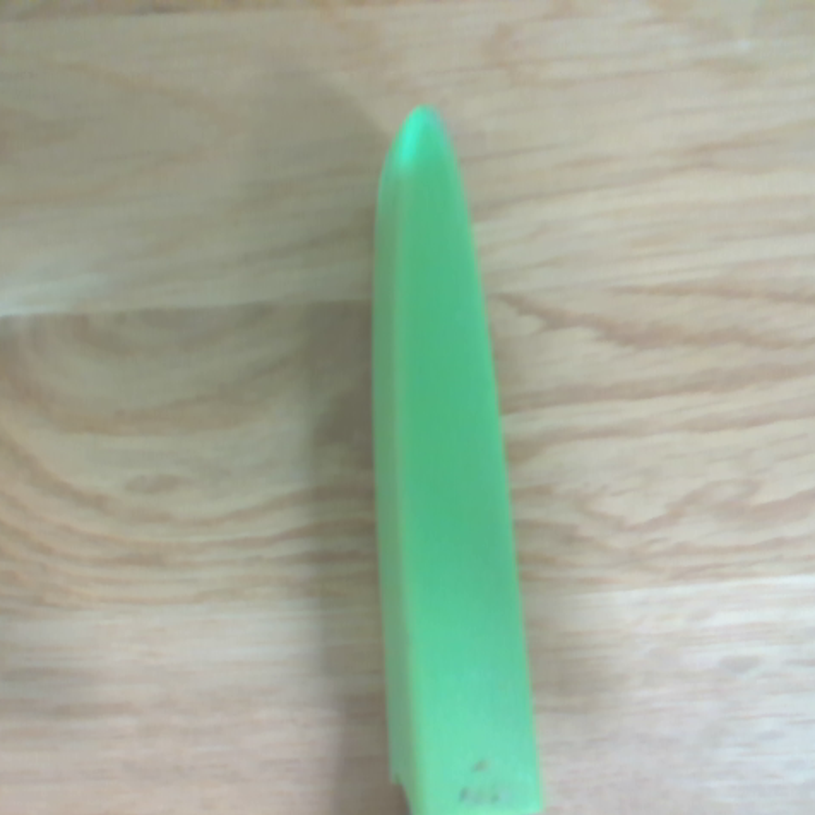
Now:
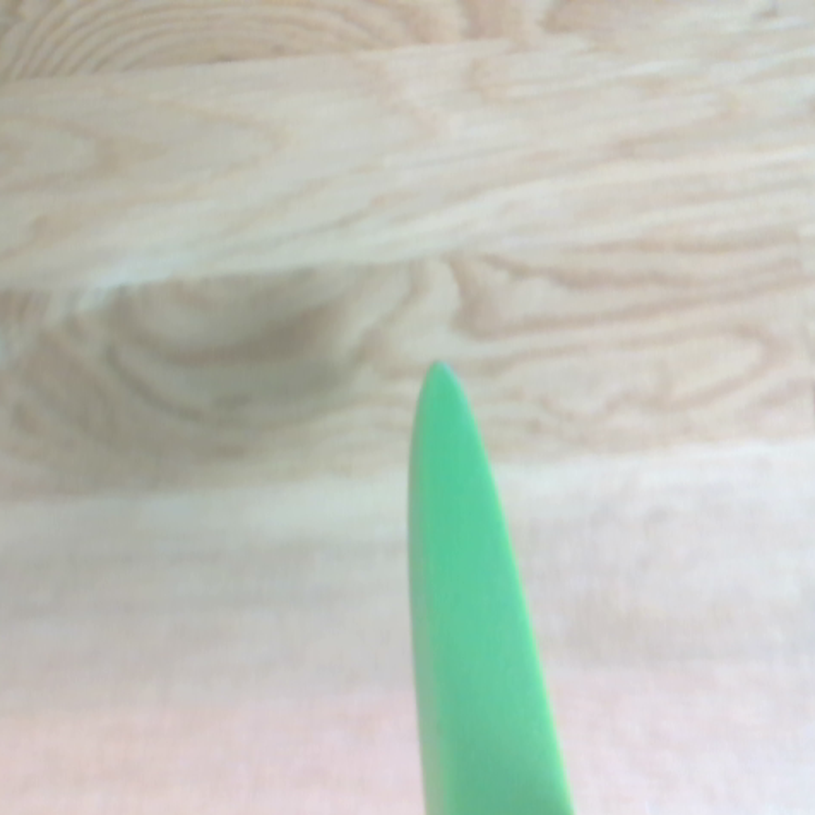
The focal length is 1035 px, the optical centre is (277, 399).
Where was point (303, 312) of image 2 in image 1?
[255, 364]
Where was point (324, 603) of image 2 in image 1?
[269, 773]
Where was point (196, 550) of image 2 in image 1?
[92, 692]
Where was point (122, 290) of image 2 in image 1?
[4, 323]
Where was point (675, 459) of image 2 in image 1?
[760, 587]
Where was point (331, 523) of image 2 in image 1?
[283, 659]
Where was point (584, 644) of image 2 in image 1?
out of view
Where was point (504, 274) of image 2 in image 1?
[532, 322]
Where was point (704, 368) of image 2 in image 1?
[803, 462]
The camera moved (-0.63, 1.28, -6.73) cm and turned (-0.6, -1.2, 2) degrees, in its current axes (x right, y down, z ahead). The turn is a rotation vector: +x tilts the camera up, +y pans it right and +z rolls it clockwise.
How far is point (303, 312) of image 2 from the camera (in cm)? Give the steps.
Match in image 1: (255, 364)
Lens distortion: small
With the camera's turn undone = (255, 364) rotated by (0.6, 1.2, -2) degrees = (275, 354)
Disparity in y = 354 - 312 = 42 px
Pixels from centre = 354 - 399 = -45 px
Depth = (focal length * move down - pixels from centre * move ahead) / disparity = (1035 * 1.28 - (-45) * (-6.73)) / 42 = (1324.8 - 302.85) / 42 = 1021.95 / 42 = 24.3 cm
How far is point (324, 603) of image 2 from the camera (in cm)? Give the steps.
Match in image 1: (269, 773)
Lens distortion: small
With the camera's turn undone = (269, 773) rotated by (0.6, 1.2, -2) degrees = (303, 761)
Disparity in y = 761 - 603 = 158 px
Pixels from centre = 761 - 399 = 362 px
Depth = (focal length * move down - pixels from centre * move ahead) / disparity = (1035 * 1.28 - 362 * (-6.73)) / 158 = (1324.8 - (-2436.26)) / 158 = 3761.06 / 158 = 23.8 cm
